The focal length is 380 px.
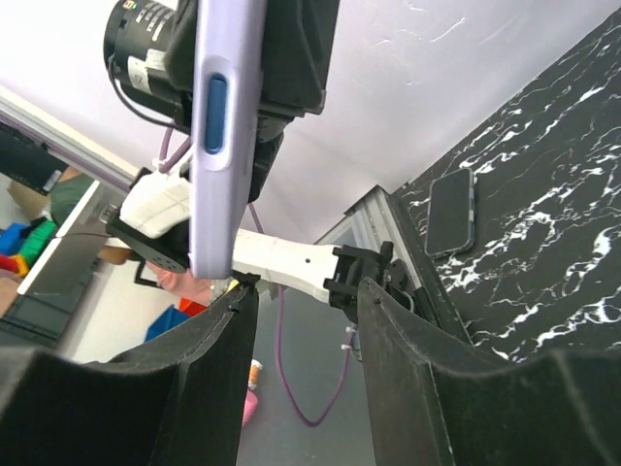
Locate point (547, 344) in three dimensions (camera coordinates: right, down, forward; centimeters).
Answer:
(24.7, 11.2, 39.2)

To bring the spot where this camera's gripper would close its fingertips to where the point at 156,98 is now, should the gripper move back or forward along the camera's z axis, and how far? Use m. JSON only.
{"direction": "forward", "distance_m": 0.113}

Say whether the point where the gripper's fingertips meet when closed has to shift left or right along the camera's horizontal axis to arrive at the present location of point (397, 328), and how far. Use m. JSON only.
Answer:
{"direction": "right", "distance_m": 0.023}

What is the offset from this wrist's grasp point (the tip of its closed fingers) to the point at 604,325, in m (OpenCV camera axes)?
(0.284, 0.066, 0.214)

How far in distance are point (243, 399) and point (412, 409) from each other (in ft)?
0.22

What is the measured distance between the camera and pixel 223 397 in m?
0.09

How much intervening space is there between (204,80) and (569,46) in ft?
2.31

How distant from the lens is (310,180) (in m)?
0.76

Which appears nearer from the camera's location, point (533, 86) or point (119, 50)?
point (119, 50)

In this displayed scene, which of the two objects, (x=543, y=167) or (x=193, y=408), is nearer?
(x=193, y=408)

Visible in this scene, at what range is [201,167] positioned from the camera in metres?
0.10

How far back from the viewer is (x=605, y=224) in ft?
1.34

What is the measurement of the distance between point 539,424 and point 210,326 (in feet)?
0.24

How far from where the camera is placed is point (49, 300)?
84.62 inches

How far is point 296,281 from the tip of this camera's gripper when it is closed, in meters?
0.34

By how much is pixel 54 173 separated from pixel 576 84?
948mm

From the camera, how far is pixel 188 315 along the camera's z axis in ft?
7.98

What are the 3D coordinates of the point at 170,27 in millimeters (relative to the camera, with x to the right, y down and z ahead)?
(-87, -129, 232)

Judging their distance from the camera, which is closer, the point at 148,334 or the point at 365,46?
the point at 365,46

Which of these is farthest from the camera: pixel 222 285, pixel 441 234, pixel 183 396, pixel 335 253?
pixel 222 285

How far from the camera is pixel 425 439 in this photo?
0.214ft

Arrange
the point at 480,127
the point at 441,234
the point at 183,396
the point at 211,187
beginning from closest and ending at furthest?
the point at 183,396, the point at 211,187, the point at 441,234, the point at 480,127

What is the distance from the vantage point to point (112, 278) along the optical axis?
8.484ft

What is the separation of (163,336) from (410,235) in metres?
0.59

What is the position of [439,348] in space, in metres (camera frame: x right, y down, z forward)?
(0.027, 0.024, 0.081)

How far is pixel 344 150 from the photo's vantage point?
72.3 cm

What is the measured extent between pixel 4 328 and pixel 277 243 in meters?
2.13
